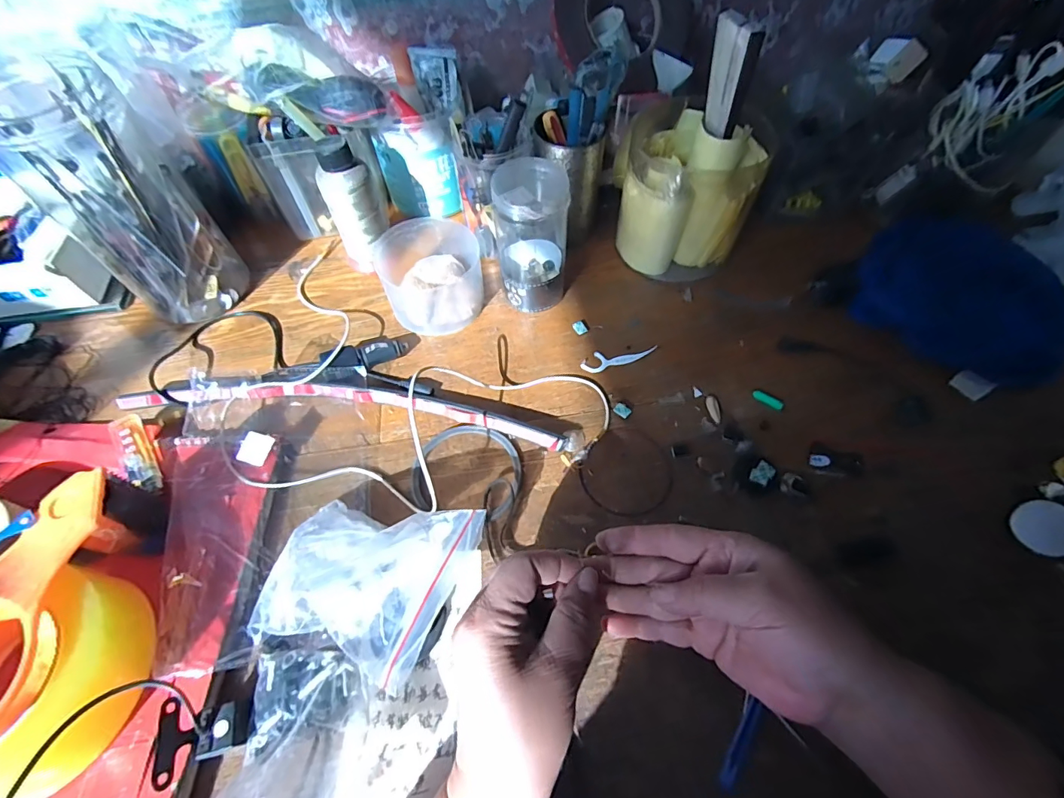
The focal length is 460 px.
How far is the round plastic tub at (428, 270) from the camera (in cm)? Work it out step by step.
Edges: (428, 217), (428, 336)
Real size: about 11.7 cm
Apparent size = 336 - 217 = 119 px
Depth = focal length * real size / apparent size = 460 * 11.7 / 119 = 45.2 cm
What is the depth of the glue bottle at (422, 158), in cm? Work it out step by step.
Edges: (422, 115), (439, 218)
Real size: about 11.2 cm
Apparent size = sqrt((439 - 422)^2 + (218 - 115)^2) = 104 px
Depth = focal length * real size / apparent size = 460 * 11.2 / 104 = 49.5 cm
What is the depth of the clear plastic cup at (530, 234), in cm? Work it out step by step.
Edges: (530, 156), (530, 312)
Real size: about 14.4 cm
Apparent size = 312 - 156 = 156 px
Depth = focal length * real size / apparent size = 460 * 14.4 / 156 = 42.5 cm
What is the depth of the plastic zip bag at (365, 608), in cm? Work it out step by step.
Edges: (480, 510), (387, 693)
Real size: about 13.5 cm
Apparent size = sqrt((480 - 387)^2 + (693 - 510)^2) = 205 px
Depth = focal length * real size / apparent size = 460 * 13.5 / 205 = 30.3 cm
